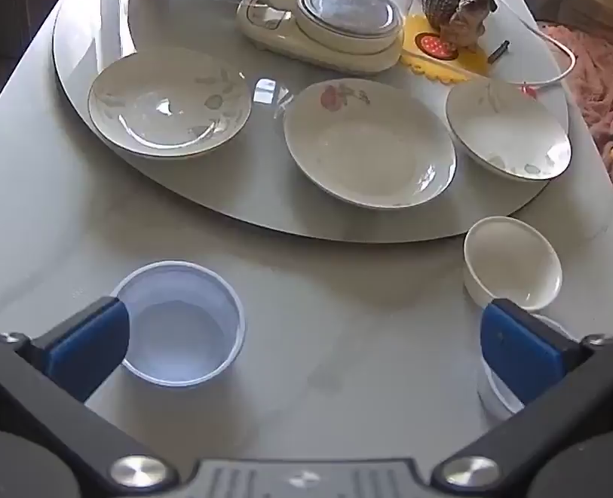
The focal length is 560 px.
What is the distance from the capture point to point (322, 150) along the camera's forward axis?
62.8 cm

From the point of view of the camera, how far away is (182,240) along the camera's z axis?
1.863 feet

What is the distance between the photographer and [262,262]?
0.570 metres

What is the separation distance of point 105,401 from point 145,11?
560 mm

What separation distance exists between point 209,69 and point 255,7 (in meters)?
0.143

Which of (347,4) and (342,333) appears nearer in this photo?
(342,333)

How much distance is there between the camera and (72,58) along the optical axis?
0.666 metres

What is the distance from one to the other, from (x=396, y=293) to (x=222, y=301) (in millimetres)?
180

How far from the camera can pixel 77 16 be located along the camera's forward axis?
28.25 inches

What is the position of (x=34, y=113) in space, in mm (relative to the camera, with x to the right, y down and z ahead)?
(-336, -159, 628)

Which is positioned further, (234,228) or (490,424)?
(234,228)

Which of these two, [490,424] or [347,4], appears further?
[347,4]

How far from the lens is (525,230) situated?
2.005ft

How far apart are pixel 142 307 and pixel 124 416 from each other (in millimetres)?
107

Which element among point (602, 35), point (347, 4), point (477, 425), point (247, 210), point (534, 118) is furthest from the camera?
point (602, 35)

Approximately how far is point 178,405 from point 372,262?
0.816ft

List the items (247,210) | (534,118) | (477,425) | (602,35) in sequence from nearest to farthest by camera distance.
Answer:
(477,425), (247,210), (534,118), (602,35)

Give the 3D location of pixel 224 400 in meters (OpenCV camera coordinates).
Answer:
(-0.071, 0.133, 0.483)

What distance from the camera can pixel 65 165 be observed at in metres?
0.592

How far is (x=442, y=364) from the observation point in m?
0.540

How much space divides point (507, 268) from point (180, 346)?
35.9cm

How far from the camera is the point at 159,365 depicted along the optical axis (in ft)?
1.594

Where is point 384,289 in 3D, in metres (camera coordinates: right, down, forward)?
(0.080, 0.042, 0.577)
